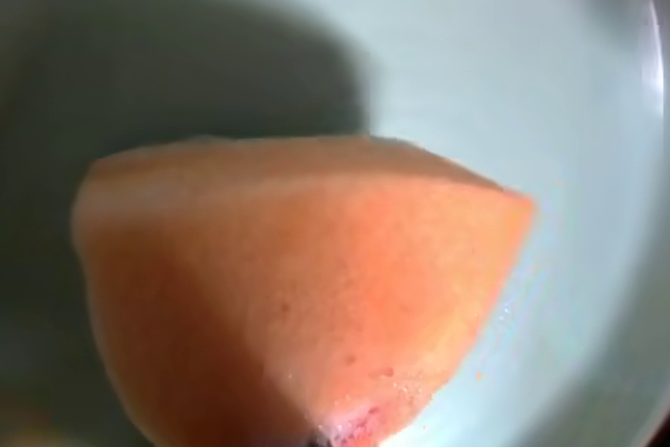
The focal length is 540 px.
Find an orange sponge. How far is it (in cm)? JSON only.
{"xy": [297, 294], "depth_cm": 7.2}
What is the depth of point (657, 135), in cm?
14.0
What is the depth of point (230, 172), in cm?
6.9
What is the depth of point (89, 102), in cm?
7.9
